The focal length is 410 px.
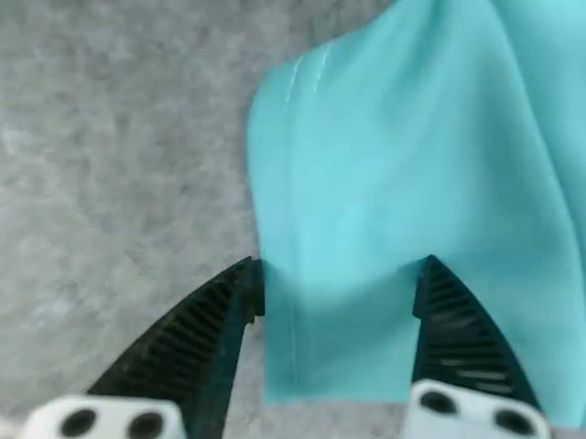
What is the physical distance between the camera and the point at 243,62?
3.82 inches

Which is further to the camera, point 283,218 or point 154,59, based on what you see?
point 283,218

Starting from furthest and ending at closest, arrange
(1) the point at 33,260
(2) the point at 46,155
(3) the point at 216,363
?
(1) the point at 33,260 > (2) the point at 46,155 > (3) the point at 216,363

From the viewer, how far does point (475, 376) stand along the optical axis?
0.268 ft

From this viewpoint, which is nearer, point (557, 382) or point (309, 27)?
point (309, 27)

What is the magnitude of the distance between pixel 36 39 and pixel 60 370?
0.420 feet

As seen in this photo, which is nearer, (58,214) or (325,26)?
(325,26)

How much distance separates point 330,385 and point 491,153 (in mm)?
98

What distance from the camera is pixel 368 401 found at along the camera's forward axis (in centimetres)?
15.7

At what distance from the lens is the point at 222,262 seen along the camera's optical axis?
129 mm

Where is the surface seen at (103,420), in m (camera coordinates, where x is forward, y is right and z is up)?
(0.072, -0.032, -0.035)

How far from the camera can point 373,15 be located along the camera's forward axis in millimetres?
90

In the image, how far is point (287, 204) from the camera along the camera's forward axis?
0.119m

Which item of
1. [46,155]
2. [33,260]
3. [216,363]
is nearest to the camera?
[216,363]

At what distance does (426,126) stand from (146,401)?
9.1 cm

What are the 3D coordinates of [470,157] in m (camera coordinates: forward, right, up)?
(0.113, 0.049, 0.015)

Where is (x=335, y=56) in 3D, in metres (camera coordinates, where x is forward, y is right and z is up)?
(0.098, 0.011, 0.037)

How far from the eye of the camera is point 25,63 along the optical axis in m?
0.102

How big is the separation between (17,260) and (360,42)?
4.94 inches

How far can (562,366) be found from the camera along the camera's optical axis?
0.433 ft

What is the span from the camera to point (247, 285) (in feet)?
0.391

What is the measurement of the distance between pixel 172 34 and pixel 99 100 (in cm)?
2.6
